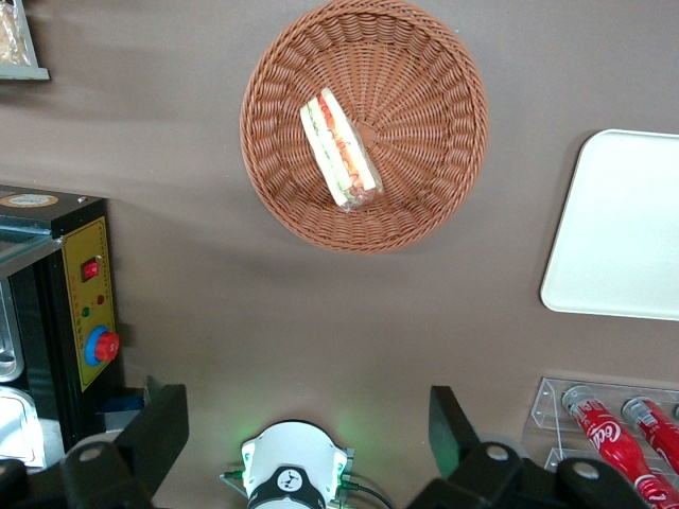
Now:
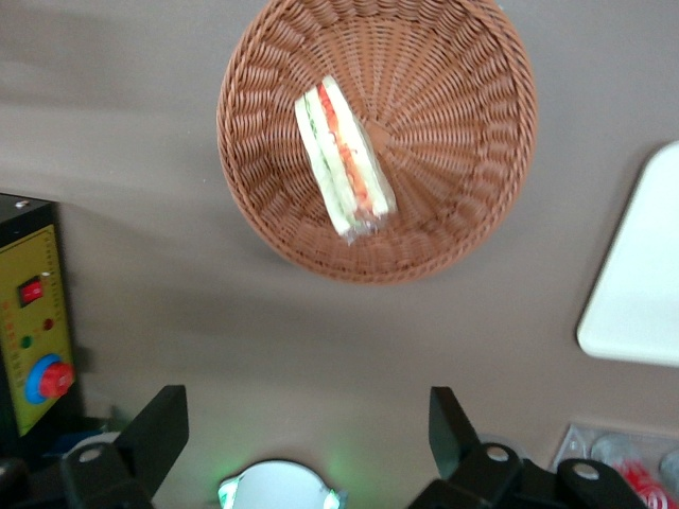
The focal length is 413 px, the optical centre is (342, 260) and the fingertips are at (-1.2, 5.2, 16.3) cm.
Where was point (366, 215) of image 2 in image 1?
[359, 190]
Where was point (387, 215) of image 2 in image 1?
[375, 190]
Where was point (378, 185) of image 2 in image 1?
[367, 168]
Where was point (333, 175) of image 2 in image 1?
[332, 162]
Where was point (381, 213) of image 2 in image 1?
[370, 188]
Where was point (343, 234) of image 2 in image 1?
[341, 206]
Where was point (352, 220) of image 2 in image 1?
[348, 194]
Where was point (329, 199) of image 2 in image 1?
[330, 180]
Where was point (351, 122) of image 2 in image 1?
[345, 121]
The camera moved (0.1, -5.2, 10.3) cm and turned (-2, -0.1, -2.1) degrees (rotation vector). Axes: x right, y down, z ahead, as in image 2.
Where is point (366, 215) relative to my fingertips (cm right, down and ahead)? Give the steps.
In image 1: (359, 190)
Lens distortion: small
Without the rotation = (359, 190) rotated by (2, 0.1, 2.1) degrees = (363, 176)
Shift in y = 176 − 215 = -39 px
Pixels from centre = 176 − 260 = -84 px
Depth = (focal length × move down − pixels from centre × move ahead) ÷ shift = (413 × (-5.2) − (-84) × 10.3) ÷ (-39) = (-2147.6 − (-865.2)) ÷ (-39) = -1282.4 ÷ (-39) = 32.9 cm
Right of the camera = (x − centre x) × depth ÷ focal length = (366 − 342) × 32.9 ÷ 413 = 1.9 cm
Down from the camera = (y − centre y) × depth ÷ focal length = (215 − 260) × 32.9 ÷ 413 = -3.6 cm
Offset = (right, down, depth) − fingertips = (1.9, -3.6, 32.9) − (-1.2, 5.2, 16.3) = (3.1, -8.8, 16.6) cm
If I closed now, would that point be between the fingertips? no
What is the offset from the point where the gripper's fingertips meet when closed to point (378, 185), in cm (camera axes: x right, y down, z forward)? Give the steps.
In image 1: (367, 168)
Lens distortion: small
Without the rotation = (367, 168) rotated by (2, 0.1, 2.1) degrees = (372, 154)
Shift in y = 154 − 185 = -31 px
Pixels from centre = 154 − 260 = -106 px
Depth = (focal length × move down − pixels from centre × move ahead) ÷ shift = (413 × (-5.2) − (-106) × 10.3) ÷ (-31) = (-2147.6 − (-1091.8)) ÷ (-31) = -1055.8 ÷ (-31) = 34.1 cm
Right of the camera = (x − centre x) × depth ÷ focal length = (378 − 342) × 34.1 ÷ 413 = 3.0 cm
Down from the camera = (y − centre y) × depth ÷ focal length = (185 − 260) × 34.1 ÷ 413 = -6.2 cm
Offset = (right, down, depth) − fingertips = (3.0, -6.2, 34.1) − (-1.2, 5.2, 16.3) = (4.2, -11.4, 17.8) cm
If I closed now, would that point be between the fingertips? no
